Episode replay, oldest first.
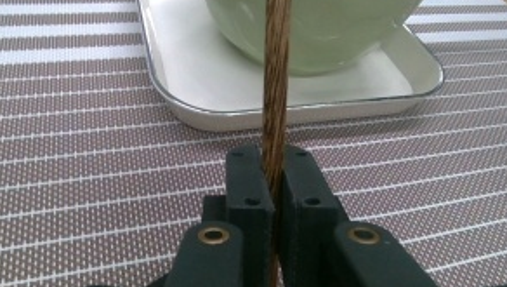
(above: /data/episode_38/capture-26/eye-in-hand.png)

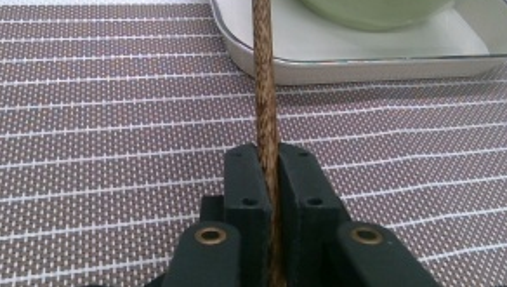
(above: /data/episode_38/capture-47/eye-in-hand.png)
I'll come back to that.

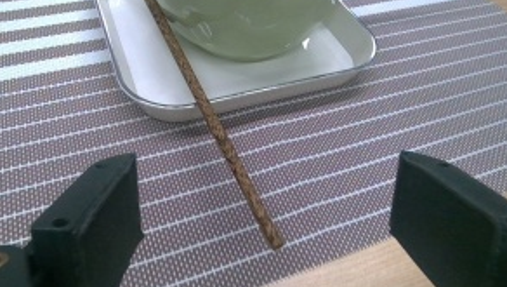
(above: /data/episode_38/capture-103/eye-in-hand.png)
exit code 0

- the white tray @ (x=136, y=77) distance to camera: 21.0cm
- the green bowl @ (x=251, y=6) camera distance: 17.5cm
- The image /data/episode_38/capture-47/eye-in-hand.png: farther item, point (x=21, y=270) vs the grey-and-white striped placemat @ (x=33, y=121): The grey-and-white striped placemat @ (x=33, y=121)
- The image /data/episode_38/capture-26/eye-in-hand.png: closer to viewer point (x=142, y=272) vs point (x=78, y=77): Point (x=142, y=272)
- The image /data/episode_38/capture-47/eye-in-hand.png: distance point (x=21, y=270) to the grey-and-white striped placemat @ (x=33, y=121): 5.5cm
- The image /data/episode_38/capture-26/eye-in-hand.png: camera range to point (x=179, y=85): 18.5cm
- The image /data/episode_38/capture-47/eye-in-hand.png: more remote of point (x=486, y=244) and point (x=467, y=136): Point (x=467, y=136)
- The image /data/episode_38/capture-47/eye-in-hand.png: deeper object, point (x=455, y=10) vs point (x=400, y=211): Point (x=455, y=10)
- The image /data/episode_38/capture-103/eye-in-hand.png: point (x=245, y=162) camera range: 18.7cm
